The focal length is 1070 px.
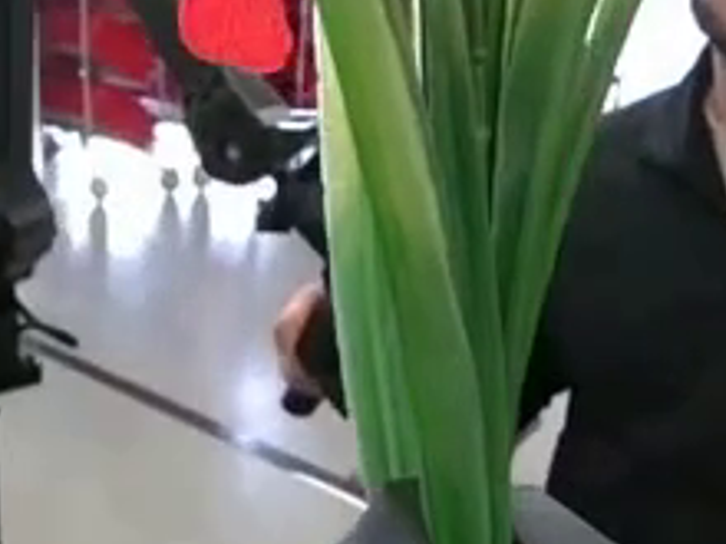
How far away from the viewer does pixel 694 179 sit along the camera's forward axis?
0.677 meters

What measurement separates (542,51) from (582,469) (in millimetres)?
684

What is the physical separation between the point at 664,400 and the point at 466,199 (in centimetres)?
62.8

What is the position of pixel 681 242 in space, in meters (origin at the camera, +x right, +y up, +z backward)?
(0.202, 0.018, -0.679)

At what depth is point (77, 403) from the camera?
3.187 m

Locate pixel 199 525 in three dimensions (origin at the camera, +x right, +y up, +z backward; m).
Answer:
(-0.395, -0.618, -2.555)

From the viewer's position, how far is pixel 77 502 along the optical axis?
2626 mm

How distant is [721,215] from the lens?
66.6cm

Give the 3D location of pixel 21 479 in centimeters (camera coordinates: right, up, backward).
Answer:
(-88.0, -53.8, -272.2)

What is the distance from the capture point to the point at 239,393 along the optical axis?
3.346 m

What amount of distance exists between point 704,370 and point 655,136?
155 mm

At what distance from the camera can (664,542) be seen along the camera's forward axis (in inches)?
27.39

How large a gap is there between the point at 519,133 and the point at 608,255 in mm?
629

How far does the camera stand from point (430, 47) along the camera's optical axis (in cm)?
9.4

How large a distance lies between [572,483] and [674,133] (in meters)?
0.253

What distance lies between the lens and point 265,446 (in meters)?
2.998

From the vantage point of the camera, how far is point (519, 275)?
0.097m
